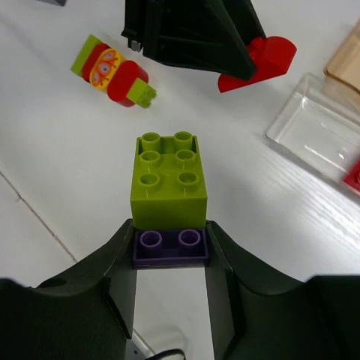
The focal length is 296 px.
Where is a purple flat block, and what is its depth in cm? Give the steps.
Location: (170, 247)
Edges: (169, 230), (170, 267)
Apparent span = √((170 − 169)² + (267 − 230)²) = 37 px
True span ≈ 1.6 cm
Depth = focal length × true span / apparent span = 296 × 1.6 / 37 = 12.8 cm
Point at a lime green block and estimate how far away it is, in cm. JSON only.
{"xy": [169, 180], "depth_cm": 12.8}
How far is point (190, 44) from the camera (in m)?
0.219
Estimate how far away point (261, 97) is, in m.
0.381
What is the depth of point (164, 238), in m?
0.128
